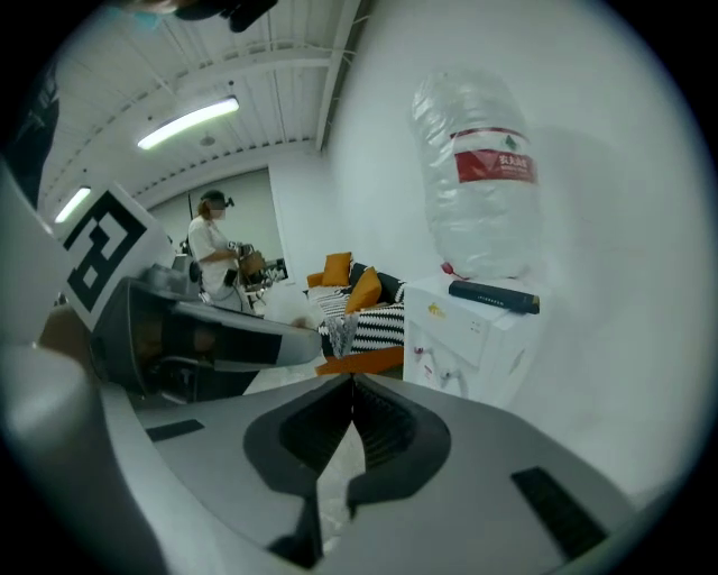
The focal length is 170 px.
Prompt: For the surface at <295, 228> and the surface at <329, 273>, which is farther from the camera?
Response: surface at <295, 228>

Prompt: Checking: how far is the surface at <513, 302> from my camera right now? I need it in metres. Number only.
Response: 0.23

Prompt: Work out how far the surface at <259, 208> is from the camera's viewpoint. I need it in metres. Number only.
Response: 2.69

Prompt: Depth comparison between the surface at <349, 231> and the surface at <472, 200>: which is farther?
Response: surface at <349, 231>

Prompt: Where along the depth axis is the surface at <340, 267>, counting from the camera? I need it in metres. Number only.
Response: 2.23

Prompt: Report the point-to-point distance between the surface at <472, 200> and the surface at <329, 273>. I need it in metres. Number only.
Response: 2.07

